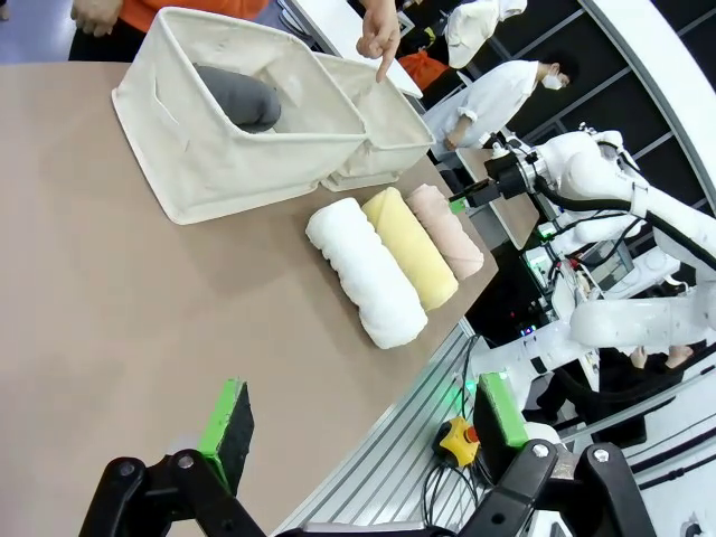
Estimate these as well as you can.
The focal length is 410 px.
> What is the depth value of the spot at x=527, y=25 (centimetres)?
312.9
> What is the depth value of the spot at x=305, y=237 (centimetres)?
56.1
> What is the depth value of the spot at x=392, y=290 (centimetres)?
52.1
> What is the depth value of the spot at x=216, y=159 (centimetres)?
36.5
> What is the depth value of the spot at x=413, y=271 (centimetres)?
65.5
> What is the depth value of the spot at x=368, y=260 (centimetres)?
52.7
